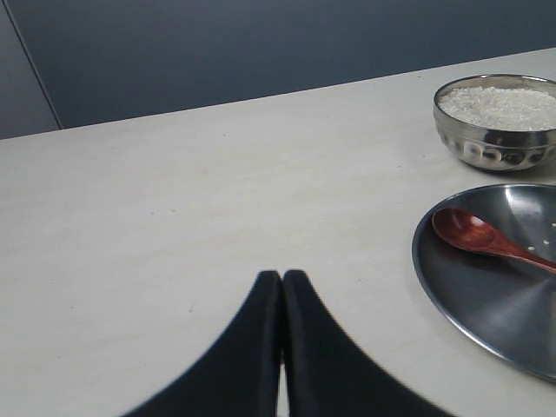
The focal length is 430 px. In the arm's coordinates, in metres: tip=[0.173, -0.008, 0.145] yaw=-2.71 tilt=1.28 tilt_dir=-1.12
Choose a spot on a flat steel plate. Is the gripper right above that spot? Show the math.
Flat steel plate: at (486, 304)
Spot straight below the gripper: below the picture
Offset right in the picture: about 0.140 m
Offset up in the picture: about 0.122 m
Picture right, in the arm's axes = (cos(yaw), sin(yaw)) = (cos(-2.71), sin(-2.71)) = (-0.908, -0.418)
Picture up, in the arm's axes = (-sin(yaw), cos(yaw)) = (0.418, -0.908)
Move = offset right * picture right + offset up * picture up = 0.140 * (-0.908, -0.418) + 0.122 * (0.418, -0.908) = (-0.076, -0.169) m
New position = tip + move = (0.173, -0.008) + (-0.076, -0.169) = (0.097, -0.177) m
Distance to move = sqrt((-0.076)^2 + (-0.169)^2) = 0.185 m
Lined up (within 0.02 m)? 0.185 >= 0.02, so no
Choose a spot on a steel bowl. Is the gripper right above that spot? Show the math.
Steel bowl: at (496, 134)
Spot straight below the gripper: below the picture
Offset right in the picture: about 0.193 m
Offset up in the picture: about 0.268 m
Picture right, in the arm's axes = (cos(yaw), sin(yaw)) = (cos(-2.71), sin(-2.71)) = (-0.908, -0.418)
Picture up, in the arm's axes = (-sin(yaw), cos(yaw)) = (0.418, -0.908)
Move = offset right * picture right + offset up * picture up = 0.193 * (-0.908, -0.418) + 0.268 * (0.418, -0.908) = (-0.063, -0.324) m
New position = tip + move = (0.173, -0.008) + (-0.063, -0.324) = (0.110, -0.332) m
Distance to move = sqrt((-0.063)^2 + (-0.324)^2) = 0.330 m
Lined up (within 0.02 m)? 0.330 >= 0.02, so no
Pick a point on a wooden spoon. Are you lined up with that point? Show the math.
Wooden spoon: at (484, 237)
Spot straight below the gripper: below the picture
Offset right in the picture: about 0.161 m
Offset up in the picture: about 0.185 m
Picture right, in the arm's axes = (cos(yaw), sin(yaw)) = (cos(-2.71), sin(-2.71)) = (-0.908, -0.418)
Picture up, in the arm's axes = (-sin(yaw), cos(yaw)) = (0.418, -0.908)
Move = offset right * picture right + offset up * picture up = 0.161 * (-0.908, -0.418) + 0.185 * (0.418, -0.908) = (-0.069, -0.235) m
New position = tip + move = (0.173, -0.008) + (-0.069, -0.235) = (0.104, -0.243) m
Distance to move = sqrt((-0.069)^2 + (-0.235)^2) = 0.245 m
Lined up (within 0.02 m)? 0.245 >= 0.02, so no
